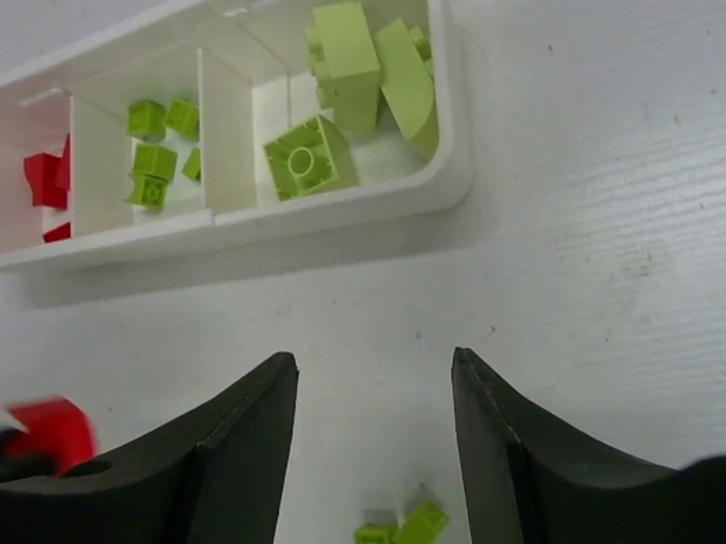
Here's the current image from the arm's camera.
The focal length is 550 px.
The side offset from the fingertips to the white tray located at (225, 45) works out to 7.0 cm to the left.
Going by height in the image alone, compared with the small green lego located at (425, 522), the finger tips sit higher.
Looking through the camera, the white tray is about 24.7 cm away.
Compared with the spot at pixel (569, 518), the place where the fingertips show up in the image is higher.
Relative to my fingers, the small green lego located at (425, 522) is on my right.
